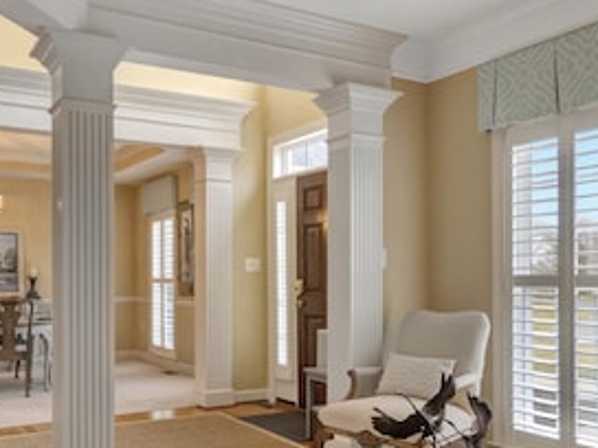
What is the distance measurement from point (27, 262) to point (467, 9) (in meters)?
6.46

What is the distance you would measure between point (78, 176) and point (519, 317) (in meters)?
2.56

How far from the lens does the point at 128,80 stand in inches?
223

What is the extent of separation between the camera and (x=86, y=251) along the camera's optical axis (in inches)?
128

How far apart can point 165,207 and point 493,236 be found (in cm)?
509

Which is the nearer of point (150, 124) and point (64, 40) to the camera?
point (64, 40)

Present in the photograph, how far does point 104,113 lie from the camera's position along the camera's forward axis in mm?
3384

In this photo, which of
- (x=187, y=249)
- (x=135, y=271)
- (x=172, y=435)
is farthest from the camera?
(x=135, y=271)

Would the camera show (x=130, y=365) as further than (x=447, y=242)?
Yes

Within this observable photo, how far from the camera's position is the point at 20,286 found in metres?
8.20

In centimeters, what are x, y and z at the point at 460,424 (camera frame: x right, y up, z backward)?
(86, -108, -342)

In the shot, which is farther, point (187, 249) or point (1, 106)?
point (187, 249)

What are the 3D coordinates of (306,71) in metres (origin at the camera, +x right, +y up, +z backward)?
(0.05, 0.92, -4.09)

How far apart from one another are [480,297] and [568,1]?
5.74ft

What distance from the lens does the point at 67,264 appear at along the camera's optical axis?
10.5 feet

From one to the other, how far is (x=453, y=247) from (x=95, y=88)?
94.5 inches

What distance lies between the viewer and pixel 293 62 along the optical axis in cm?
402

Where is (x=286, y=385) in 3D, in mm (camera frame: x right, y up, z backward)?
(-113, -1492, -5929)

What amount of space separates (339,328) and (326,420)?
790 millimetres

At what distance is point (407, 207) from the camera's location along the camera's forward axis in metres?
4.48

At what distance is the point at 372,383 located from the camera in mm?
3961

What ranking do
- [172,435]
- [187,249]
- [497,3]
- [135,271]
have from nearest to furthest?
1. [497,3]
2. [172,435]
3. [187,249]
4. [135,271]

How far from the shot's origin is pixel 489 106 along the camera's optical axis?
4.03 m
